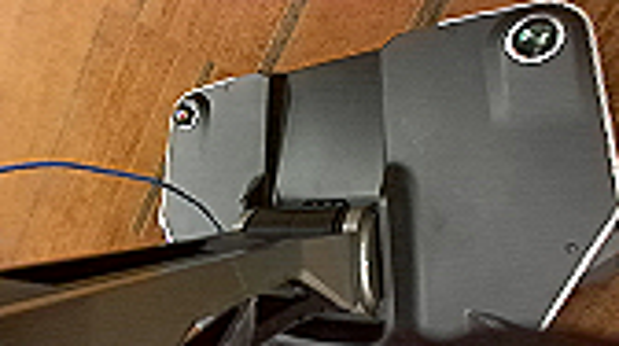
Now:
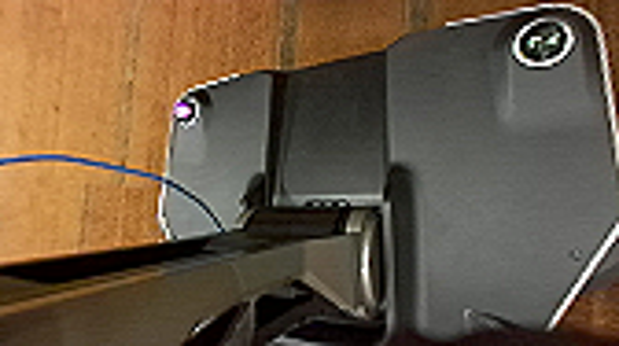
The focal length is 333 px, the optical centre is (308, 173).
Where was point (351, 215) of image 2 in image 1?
[348, 215]
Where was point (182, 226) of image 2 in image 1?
[182, 229]
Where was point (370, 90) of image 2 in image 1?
[365, 89]
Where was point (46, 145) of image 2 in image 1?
[46, 152]
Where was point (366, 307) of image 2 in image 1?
[365, 304]
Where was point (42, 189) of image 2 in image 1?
[44, 195]
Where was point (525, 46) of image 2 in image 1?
[517, 42]
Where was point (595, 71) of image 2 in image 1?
[587, 65]
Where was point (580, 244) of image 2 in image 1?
[576, 236]
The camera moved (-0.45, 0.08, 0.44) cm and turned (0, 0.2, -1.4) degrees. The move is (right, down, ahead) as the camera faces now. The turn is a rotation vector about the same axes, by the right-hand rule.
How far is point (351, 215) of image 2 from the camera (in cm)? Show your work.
In image 1: (348, 215)
Lens distortion: small
Without the rotation = (348, 215) rotated by (0, -0.2, 1.4) degrees = (346, 216)
Parallax in x = 346 − 351 = -5 px, too small to triangulate
Depth ≈ 35.2 cm
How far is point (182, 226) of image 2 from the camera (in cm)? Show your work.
In image 1: (182, 229)
Lens distortion: small
Without the rotation = (182, 229) rotated by (0, -0.2, 1.4) degrees = (179, 226)
Parallax in x = 179 − 182 = -3 px, too small to triangulate
Depth ≈ 56.6 cm
